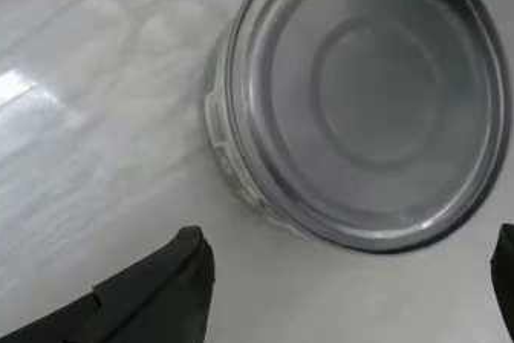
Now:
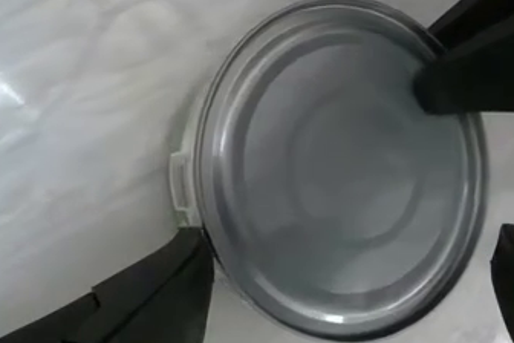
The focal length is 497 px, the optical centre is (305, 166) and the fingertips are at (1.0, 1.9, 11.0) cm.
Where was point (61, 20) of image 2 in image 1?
[93, 23]
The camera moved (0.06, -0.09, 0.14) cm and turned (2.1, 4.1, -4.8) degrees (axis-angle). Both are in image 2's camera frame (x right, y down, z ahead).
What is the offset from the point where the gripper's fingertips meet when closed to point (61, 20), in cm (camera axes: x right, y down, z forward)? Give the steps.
In image 1: (93, 23)
Lens distortion: small
Corrected for the turn = (93, 23) rotated by (-2.1, -4.1, 4.8) degrees = (65, 19)
Shift in x = 65 - 61 = 4 px, too small to triangulate
Depth by eye: about 12.1 cm
Right of the camera = (x - centre x) * depth / focal length = (61 - 305) * 12.1 / 497 = -5.9 cm
Down from the camera = (y - centre y) * depth / focal length = (20 - 166) * 12.1 / 497 = -3.6 cm
Offset = (right, down, depth) - fingertips = (-5.9, -3.6, 12.1) - (1.0, 1.9, 11.0) = (-6.9, -5.5, 1.1) cm
Between the fingers? no
